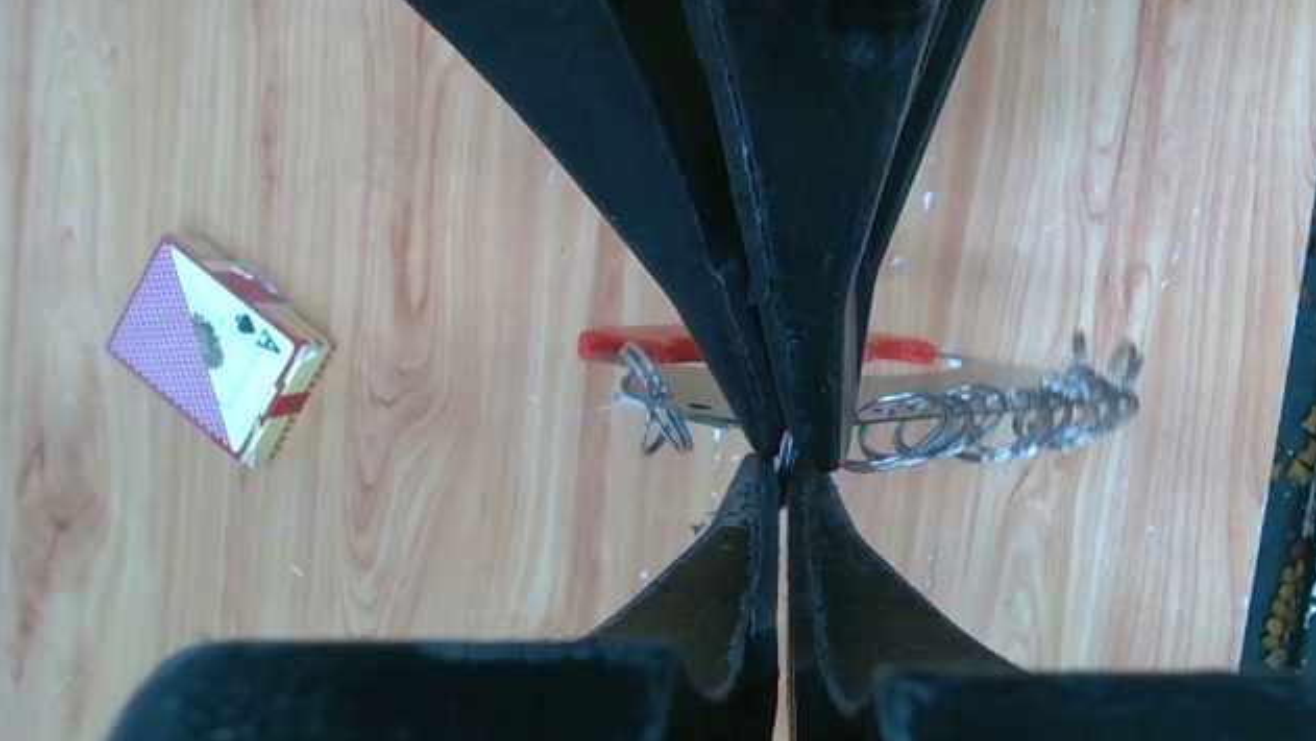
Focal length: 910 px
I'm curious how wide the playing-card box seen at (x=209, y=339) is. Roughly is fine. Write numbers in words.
Ninety-four millimetres.
